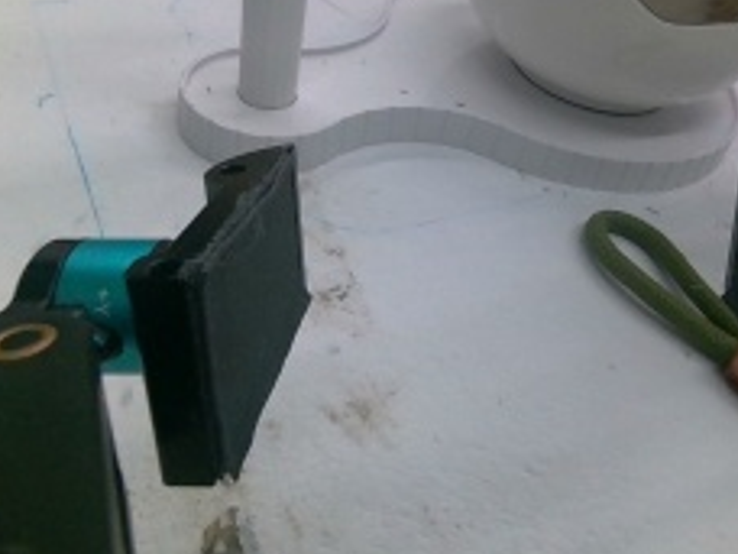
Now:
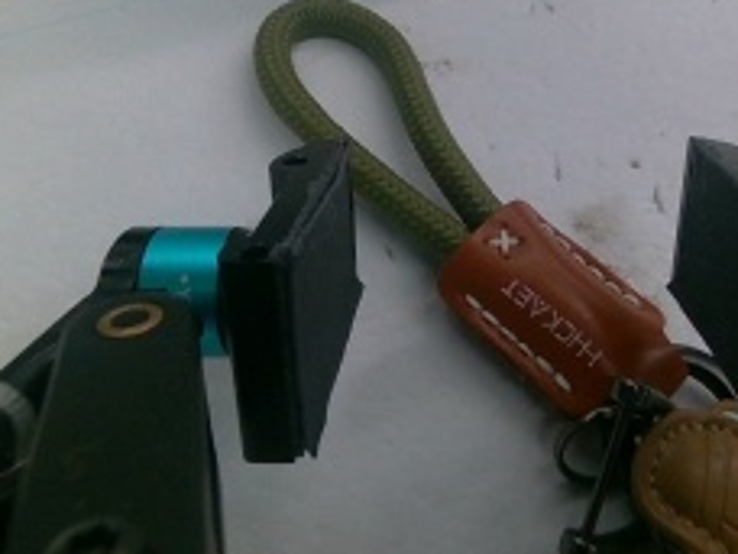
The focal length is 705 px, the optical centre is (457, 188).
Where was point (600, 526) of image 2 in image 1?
out of view
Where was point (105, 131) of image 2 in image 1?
[516, 276]
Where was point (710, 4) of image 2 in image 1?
out of view
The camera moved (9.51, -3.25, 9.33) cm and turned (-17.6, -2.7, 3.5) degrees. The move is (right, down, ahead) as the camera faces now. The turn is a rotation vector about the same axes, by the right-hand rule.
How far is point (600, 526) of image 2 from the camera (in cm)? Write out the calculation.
Same point in image 1: out of view, so can't triangulate
Estimated depth ≈ 10.2 cm
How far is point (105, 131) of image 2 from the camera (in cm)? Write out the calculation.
Same point in image 1: (516, 276)
Lens distortion: small
Corrected for the turn = (516, 276) rotated by (17.6, 2.7, -3.5) degrees = (549, 53)
Disparity in x = 549 − 105 = 444 px
Pixels from centre = 549 − 457 = 92 px
Depth = (focal length × move right − pixels from centre × move ahead) / disparity = (705 × 9.51 − 92 × 9.33) / 444 = (6704.55 − 858.36) / 444 = 5846.19 / 444 = 13.2 cm
